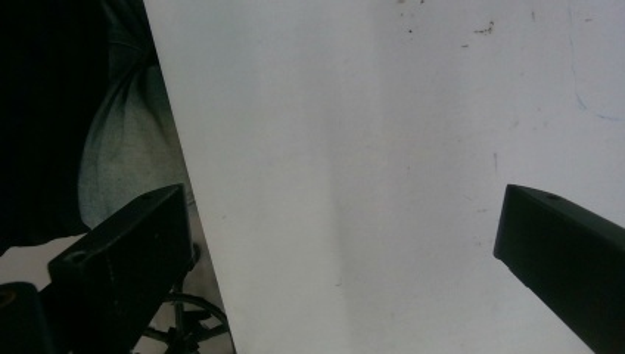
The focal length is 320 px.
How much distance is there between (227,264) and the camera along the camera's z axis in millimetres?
260

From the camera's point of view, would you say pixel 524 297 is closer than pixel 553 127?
No

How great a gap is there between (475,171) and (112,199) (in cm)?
34.7

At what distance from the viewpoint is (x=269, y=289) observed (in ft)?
0.86

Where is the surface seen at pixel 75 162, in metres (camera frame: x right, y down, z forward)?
(-0.241, -0.014, 0.325)

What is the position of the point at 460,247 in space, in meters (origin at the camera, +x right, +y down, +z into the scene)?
(0.118, 0.056, 0.254)

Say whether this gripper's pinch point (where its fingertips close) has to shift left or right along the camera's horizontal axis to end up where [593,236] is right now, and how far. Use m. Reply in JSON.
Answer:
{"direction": "right", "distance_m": 0.051}

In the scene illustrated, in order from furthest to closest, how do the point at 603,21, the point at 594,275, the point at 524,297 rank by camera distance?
1. the point at 524,297
2. the point at 603,21
3. the point at 594,275

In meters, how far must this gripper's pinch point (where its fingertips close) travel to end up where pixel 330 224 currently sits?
0.14

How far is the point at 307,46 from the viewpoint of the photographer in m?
0.23

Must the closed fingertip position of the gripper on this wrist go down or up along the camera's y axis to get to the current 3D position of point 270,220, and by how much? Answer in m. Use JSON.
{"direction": "down", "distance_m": 0.028}

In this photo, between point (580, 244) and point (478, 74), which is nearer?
point (580, 244)

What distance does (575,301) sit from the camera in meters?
0.07

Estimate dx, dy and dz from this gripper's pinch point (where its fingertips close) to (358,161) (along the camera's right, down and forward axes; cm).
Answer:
(2.7, -1.8, 13.1)

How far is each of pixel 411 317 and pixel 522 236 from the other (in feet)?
0.68

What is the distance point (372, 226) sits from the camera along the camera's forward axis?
25.2 cm

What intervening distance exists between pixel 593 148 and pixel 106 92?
0.45 m

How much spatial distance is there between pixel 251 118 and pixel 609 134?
0.876 feet

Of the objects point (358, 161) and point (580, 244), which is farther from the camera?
point (358, 161)

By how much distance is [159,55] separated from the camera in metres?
0.23

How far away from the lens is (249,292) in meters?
0.26

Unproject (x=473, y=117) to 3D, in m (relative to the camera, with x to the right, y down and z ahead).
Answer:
(0.120, -0.044, 0.237)

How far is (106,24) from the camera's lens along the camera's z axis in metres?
0.35

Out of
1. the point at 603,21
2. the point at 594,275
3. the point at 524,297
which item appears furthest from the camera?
the point at 524,297

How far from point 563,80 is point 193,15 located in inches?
10.69

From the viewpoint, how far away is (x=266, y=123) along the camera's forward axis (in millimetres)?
240

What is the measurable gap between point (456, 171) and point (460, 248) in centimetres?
6.2
